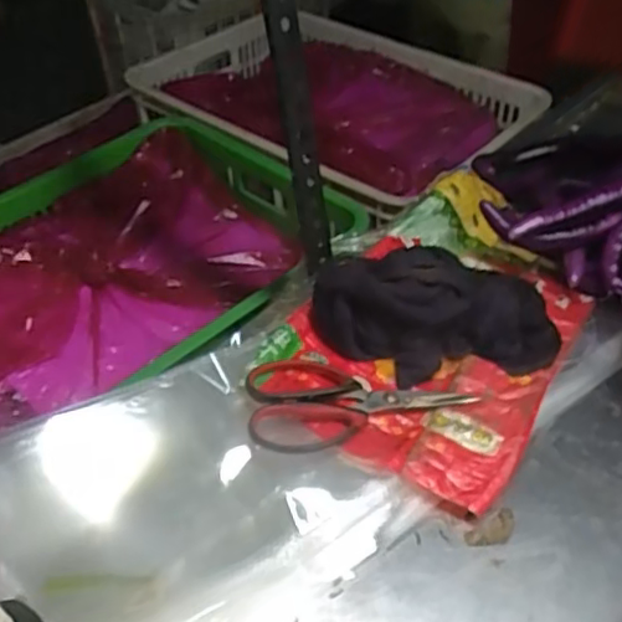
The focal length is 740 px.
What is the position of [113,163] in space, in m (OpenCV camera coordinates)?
(-0.286, -0.214, 1.074)

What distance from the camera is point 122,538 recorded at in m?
0.528

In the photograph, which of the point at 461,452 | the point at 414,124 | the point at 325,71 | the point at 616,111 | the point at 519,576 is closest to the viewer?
the point at 519,576

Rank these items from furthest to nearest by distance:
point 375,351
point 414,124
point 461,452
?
1. point 414,124
2. point 375,351
3. point 461,452

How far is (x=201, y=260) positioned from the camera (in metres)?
0.955

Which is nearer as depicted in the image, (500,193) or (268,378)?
(268,378)

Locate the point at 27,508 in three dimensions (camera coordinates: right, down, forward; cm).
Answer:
(-20.5, 14.3, 53.7)

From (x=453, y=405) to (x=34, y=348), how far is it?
18.10 inches

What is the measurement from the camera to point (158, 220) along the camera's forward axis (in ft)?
3.321

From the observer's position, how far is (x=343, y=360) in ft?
2.124

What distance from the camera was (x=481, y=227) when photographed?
0.781m

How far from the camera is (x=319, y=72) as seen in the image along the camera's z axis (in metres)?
1.297

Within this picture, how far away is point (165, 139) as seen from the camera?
1098 mm

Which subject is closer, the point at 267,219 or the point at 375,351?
the point at 375,351

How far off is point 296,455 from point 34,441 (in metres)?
0.201

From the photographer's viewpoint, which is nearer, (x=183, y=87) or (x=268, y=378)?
(x=268, y=378)

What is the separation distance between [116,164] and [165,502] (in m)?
0.660

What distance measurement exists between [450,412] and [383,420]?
0.056 metres

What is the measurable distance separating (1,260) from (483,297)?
582 mm

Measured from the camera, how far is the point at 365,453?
56.7 centimetres

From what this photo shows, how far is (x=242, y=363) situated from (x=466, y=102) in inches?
30.04

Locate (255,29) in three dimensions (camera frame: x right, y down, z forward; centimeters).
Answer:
(-10.7, -54.3, 142.0)

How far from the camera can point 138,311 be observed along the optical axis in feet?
2.873
